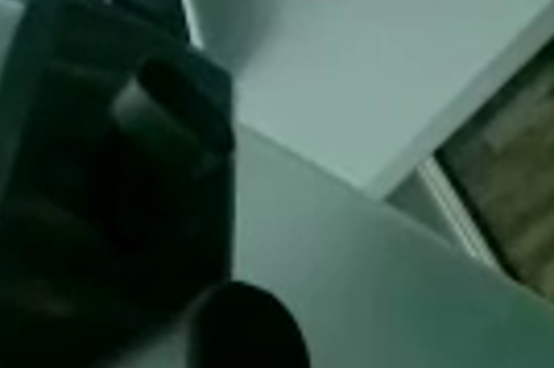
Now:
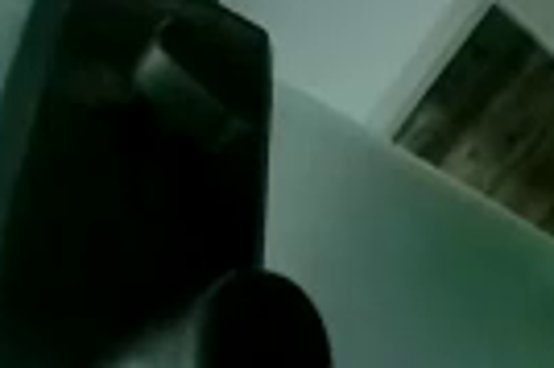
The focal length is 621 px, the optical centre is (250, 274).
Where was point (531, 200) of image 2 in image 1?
out of view
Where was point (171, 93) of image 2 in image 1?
moved
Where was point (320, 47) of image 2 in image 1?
out of view
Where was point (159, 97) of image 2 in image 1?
moved
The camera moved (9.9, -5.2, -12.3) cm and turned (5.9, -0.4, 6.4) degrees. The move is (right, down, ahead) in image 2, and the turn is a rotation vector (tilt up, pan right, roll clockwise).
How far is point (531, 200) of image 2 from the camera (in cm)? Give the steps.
In image 1: out of view, so can't triangulate
Depth ~ 121.4 cm
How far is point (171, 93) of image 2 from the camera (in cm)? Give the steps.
In image 1: it moved, so can't triangulate
Depth ~ 13.6 cm
